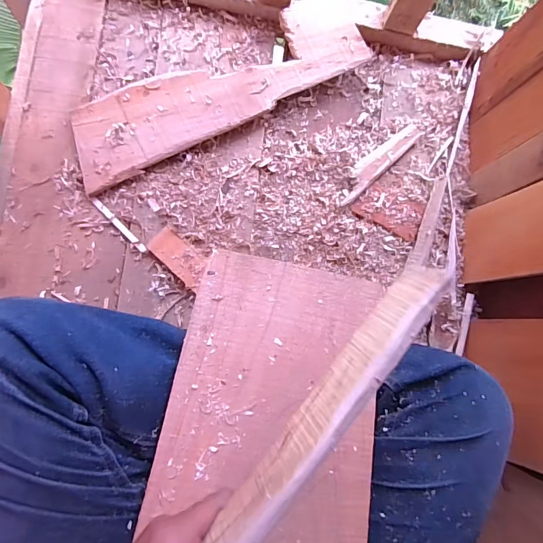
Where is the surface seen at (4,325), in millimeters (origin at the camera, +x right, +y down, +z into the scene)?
(-213, 43, 313)

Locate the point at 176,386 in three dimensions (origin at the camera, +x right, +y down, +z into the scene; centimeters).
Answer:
(-9.0, 10.8, 36.9)

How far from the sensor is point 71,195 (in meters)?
0.57

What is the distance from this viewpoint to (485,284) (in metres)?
0.58

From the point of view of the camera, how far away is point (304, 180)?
0.61 m

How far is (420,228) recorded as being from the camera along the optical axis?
0.60m

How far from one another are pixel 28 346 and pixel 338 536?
0.31 metres

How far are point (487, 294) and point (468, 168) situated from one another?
20.8 centimetres

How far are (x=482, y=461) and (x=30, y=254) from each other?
606 millimetres

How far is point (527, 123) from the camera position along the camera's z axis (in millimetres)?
514

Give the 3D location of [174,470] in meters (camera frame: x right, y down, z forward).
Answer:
(-0.086, 0.175, 0.346)

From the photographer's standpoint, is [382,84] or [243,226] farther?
[382,84]

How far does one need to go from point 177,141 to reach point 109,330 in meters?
0.31

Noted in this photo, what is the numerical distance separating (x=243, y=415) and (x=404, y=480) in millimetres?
168

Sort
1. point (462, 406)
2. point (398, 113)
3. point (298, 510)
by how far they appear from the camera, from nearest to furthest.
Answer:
point (298, 510), point (462, 406), point (398, 113)

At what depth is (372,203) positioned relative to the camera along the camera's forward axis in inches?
24.00

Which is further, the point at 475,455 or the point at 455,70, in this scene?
the point at 455,70

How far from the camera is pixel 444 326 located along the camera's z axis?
58.2 centimetres

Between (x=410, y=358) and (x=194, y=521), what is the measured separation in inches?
11.26

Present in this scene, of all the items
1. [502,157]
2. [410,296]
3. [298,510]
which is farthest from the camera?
[502,157]

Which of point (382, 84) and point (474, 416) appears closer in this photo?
point (474, 416)

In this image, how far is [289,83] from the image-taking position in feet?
1.93

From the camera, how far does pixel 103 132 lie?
561 millimetres
